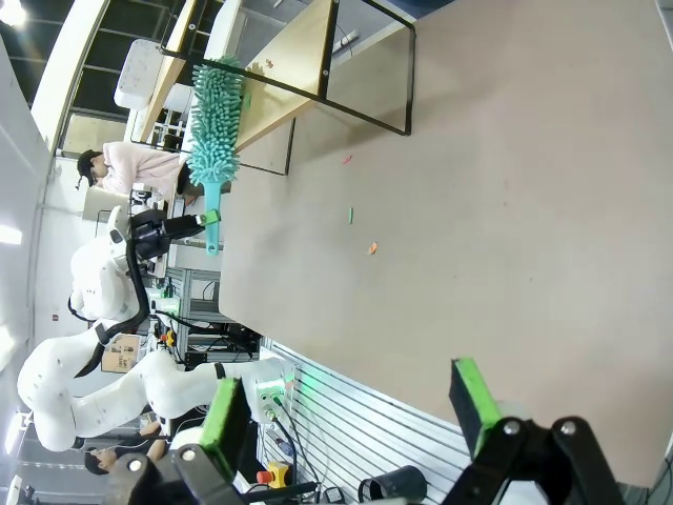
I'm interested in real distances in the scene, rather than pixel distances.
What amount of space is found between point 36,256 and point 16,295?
3.040ft

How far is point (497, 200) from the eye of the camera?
0.400m

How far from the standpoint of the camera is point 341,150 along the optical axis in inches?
26.78

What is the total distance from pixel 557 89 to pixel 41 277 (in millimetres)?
6287

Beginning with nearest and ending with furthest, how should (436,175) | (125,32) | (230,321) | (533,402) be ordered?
(533,402), (436,175), (230,321), (125,32)

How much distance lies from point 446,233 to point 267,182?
0.604 meters

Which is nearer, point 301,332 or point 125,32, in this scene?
point 301,332

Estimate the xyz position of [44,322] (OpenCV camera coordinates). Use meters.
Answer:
(-4.538, 0.965, 4.582)

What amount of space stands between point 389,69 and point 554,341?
49.4 centimetres

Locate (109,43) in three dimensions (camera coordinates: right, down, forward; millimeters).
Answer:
(-3439, -3276, 4326)

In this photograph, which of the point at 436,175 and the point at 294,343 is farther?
the point at 294,343

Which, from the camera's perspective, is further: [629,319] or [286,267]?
[286,267]

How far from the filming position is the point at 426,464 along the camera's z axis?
602mm

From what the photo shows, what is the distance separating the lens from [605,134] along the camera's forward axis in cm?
29.2

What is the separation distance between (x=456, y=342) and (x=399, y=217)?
0.658 ft

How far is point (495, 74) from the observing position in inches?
16.03

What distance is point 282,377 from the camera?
1036 millimetres

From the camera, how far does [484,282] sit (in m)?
0.407

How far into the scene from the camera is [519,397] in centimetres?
34.9

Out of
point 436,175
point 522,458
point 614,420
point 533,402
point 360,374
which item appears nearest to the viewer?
point 522,458

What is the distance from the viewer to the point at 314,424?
35.96 inches

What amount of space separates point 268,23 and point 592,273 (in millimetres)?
2267

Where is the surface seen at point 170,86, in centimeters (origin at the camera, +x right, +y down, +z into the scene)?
(-21.4, -22.3, 42.1)
